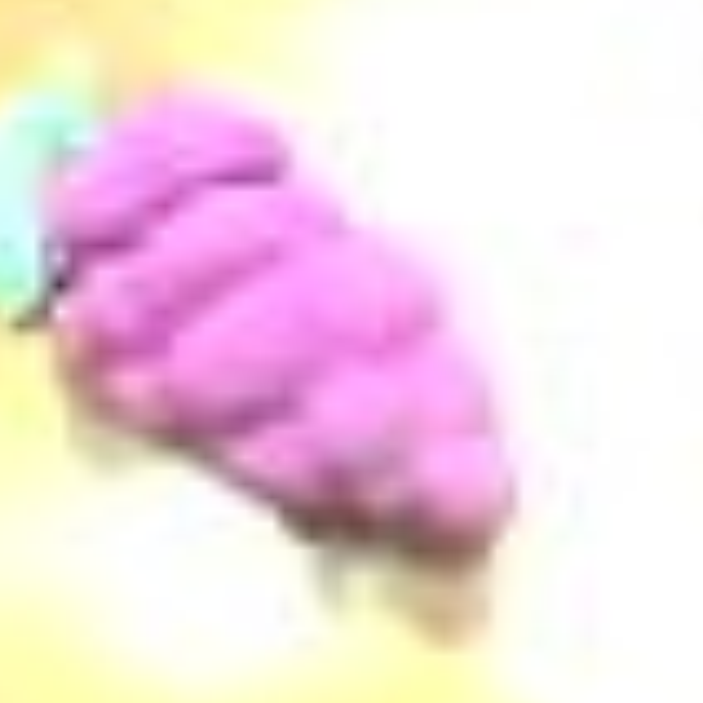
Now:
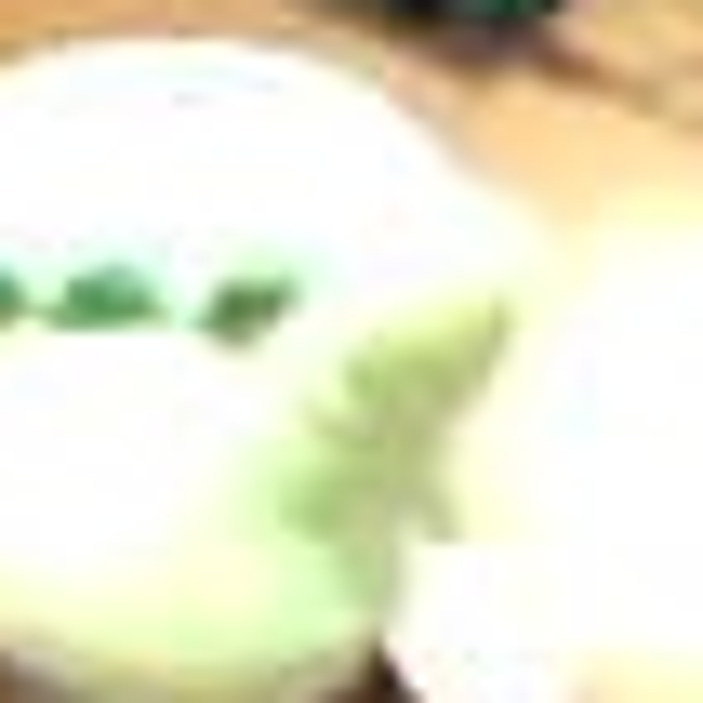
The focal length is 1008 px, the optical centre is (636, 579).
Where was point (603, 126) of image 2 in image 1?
out of view
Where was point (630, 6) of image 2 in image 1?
out of view
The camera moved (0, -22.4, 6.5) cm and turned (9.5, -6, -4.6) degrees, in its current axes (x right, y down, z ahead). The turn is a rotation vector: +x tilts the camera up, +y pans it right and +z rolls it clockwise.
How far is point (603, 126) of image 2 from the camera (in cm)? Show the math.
Same point in image 1: out of view, so can't triangulate
Depth ~ 27.6 cm
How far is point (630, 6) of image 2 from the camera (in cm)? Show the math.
Same point in image 1: out of view, so can't triangulate
Depth ~ 29.0 cm
